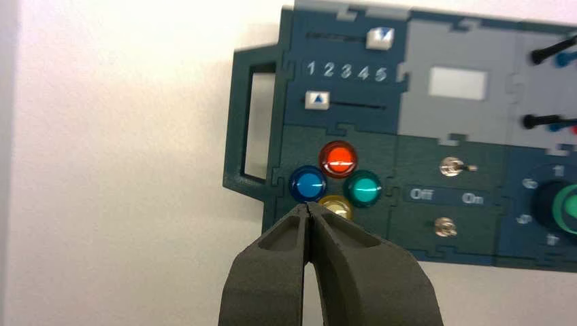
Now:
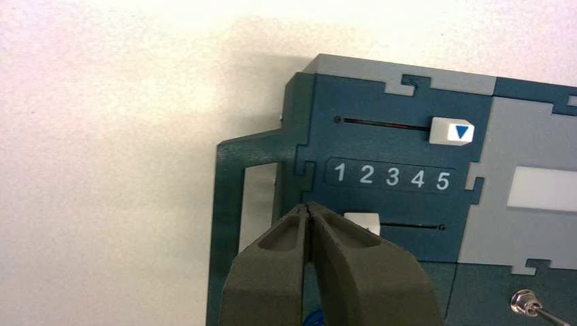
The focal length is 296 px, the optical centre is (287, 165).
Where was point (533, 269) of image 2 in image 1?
[454, 141]
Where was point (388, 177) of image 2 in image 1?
[343, 72]
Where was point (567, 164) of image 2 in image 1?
[467, 65]
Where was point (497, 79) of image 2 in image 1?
[410, 11]
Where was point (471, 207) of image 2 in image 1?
[402, 94]
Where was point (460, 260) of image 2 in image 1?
[399, 132]
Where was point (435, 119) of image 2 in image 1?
[368, 32]
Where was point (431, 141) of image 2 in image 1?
[367, 46]
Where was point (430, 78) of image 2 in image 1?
[365, 10]
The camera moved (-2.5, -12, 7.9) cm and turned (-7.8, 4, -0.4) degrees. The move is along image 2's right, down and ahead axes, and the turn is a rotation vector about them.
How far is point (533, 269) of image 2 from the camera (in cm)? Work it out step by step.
Match in image 1: (454, 141)
Lens distortion: small
Without the rotation = (454, 141) rotated by (7.8, -4, 0.4) degrees = (431, 102)
Shift in y = 102 - 269 = -167 px
Pixels from centre = 102 - 165 = -63 px
Depth = (focal length * move down - pixels from centre * move ahead) / shift = (296 * (-12) - (-63) * 7.9) / (-167) = (-3552 - (-497.7)) / (-167) = -3054.3 / (-167) = 18.3 cm
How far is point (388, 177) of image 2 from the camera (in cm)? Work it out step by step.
Match in image 1: (343, 72)
Lens distortion: small
Without the rotation = (343, 72) rotated by (7.8, -4, 0.4) degrees = (325, 27)
Shift in y = 27 - 177 = -150 px
Pixels from centre = 27 - 165 = -138 px
Depth = (focal length * move down - pixels from centre * move ahead) / shift = (296 * (-12) - (-138) * 7.9) / (-150) = (-3552 - (-1090.2)) / (-150) = -2461.8 / (-150) = 16.4 cm
